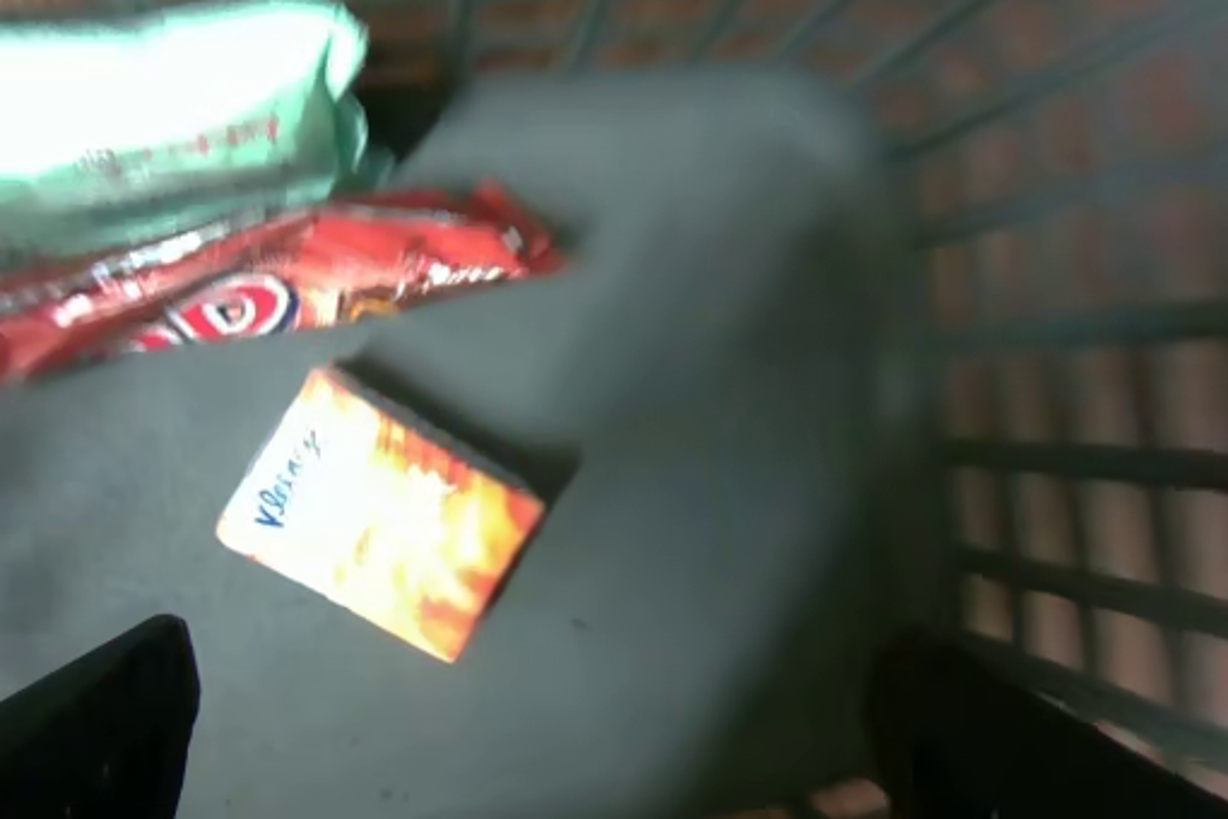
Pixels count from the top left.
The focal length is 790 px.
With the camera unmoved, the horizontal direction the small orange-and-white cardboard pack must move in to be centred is right.
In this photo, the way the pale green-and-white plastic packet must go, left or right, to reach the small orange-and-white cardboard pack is right.
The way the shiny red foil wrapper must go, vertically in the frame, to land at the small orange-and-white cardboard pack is down.
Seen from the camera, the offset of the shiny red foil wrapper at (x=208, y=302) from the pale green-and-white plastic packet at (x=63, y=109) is 0.8 centimeters right, 3.3 centimeters down and 5.4 centimeters forward.
